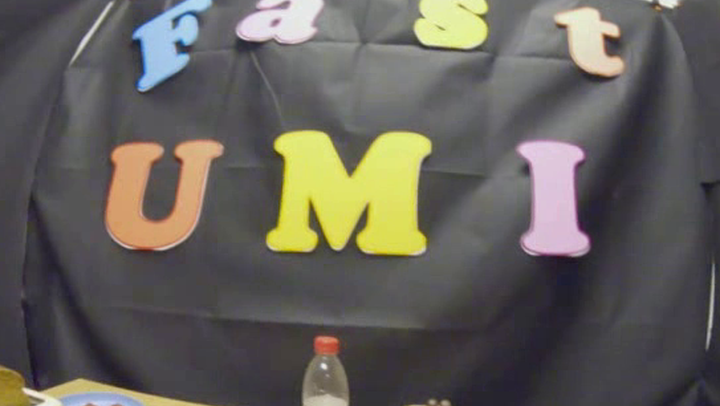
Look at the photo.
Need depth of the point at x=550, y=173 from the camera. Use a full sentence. In this image, the depth of the point at x=550, y=173 is roughly 36.4 inches.
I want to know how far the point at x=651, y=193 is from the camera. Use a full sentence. In this image, the depth of the point at x=651, y=193 is roughly 33.8 inches.
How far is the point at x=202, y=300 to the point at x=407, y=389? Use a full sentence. Measured point to point, the point at x=202, y=300 and the point at x=407, y=389 are 20.6 inches apart.
